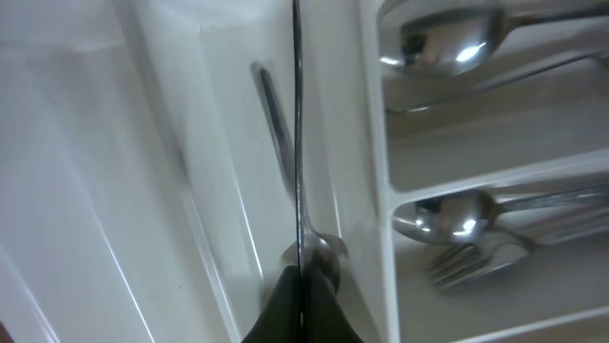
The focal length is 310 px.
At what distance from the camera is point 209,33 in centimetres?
14.9

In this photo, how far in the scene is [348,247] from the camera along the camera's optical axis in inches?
7.31

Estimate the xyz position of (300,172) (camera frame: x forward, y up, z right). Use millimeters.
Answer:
(181, 0, -3)

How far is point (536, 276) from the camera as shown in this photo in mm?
202

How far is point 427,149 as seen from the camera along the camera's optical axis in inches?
6.62

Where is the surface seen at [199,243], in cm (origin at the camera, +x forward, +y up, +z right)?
(18.7, -4.3, -6.4)

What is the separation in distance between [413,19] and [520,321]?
181mm

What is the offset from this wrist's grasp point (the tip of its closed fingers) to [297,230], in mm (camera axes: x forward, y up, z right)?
(96, -2, -4)

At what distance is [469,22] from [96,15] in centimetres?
17.8

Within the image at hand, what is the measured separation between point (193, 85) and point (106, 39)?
0.043 metres

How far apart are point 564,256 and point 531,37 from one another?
14.9 cm

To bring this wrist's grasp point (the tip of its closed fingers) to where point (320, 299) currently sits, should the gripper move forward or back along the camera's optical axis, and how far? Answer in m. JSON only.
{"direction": "back", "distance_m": 0.025}

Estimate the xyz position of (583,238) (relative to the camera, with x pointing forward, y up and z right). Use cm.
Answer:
(21.5, -4.7, 19.7)

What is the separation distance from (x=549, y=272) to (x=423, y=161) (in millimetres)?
132

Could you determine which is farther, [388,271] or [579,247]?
[579,247]

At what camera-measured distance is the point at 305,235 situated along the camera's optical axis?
19.3cm

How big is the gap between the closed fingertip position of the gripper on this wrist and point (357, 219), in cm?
7.7

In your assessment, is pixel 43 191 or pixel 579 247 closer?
pixel 43 191

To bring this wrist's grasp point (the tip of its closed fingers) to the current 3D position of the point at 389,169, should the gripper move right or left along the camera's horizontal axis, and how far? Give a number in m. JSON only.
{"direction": "right", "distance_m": 0.040}

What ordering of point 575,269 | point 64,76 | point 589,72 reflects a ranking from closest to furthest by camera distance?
point 64,76 < point 589,72 < point 575,269

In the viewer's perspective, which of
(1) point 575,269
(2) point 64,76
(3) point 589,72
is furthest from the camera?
(1) point 575,269

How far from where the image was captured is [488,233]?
205 mm

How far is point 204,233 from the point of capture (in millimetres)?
185

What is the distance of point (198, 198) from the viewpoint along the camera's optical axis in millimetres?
177

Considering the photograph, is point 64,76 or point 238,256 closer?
point 64,76

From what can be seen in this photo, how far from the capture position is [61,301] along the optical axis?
18.9 centimetres

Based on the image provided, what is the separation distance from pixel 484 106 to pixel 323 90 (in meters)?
0.093
